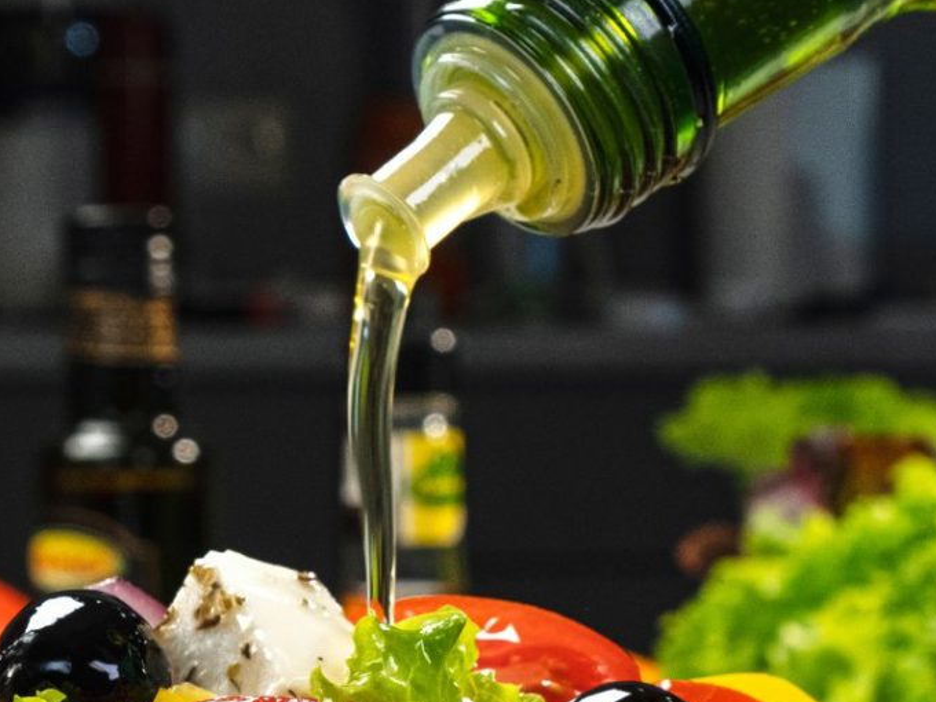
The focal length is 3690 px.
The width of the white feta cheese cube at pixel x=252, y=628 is 26 mm.
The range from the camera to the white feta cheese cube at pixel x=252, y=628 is 504 mm.
